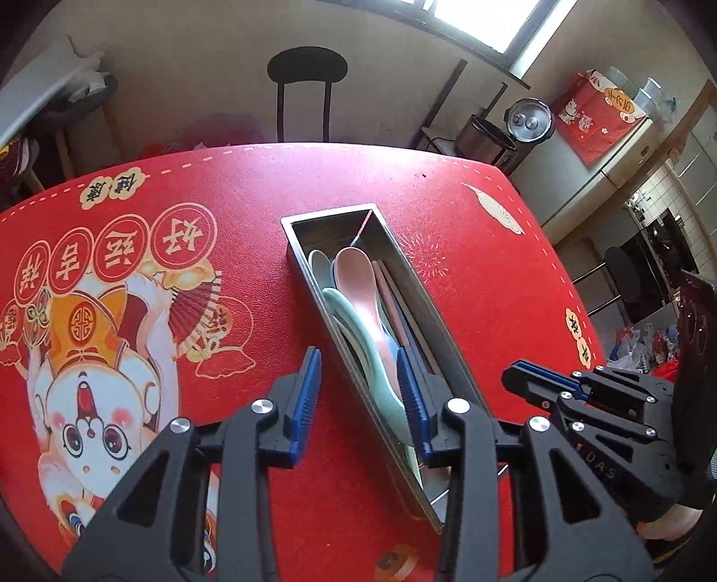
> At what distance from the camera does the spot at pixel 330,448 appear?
Roughly 0.188 m
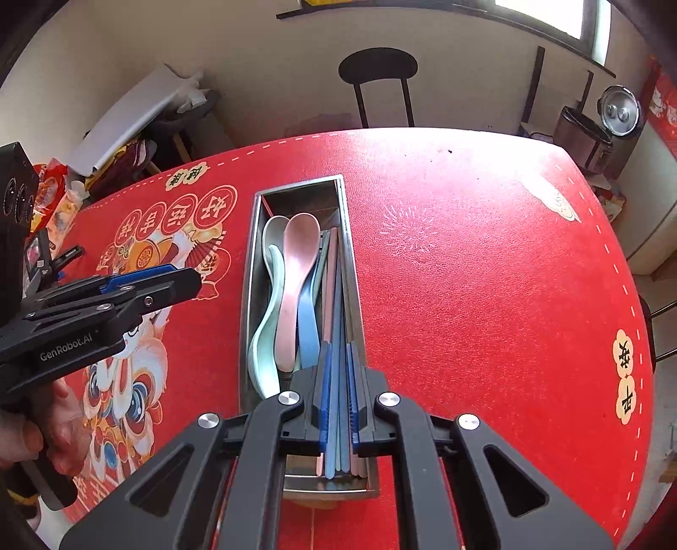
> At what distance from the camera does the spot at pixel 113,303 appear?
Roughly 0.085 m
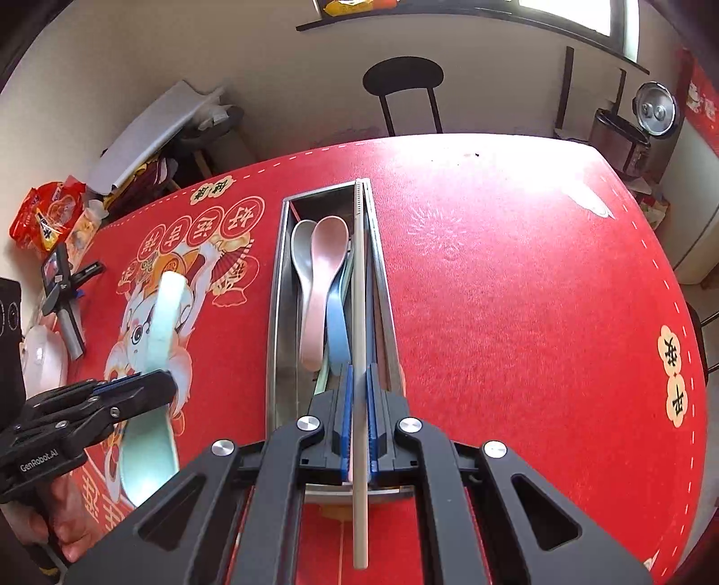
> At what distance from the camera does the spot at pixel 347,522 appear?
Roughly 0.162 m
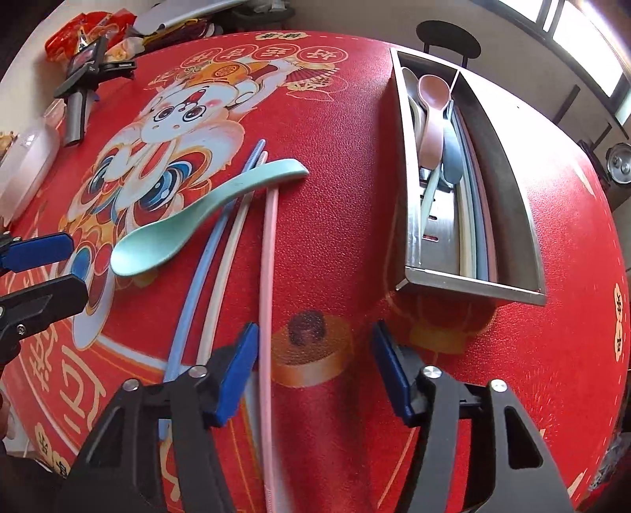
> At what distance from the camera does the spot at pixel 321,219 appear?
Roughly 0.152 m
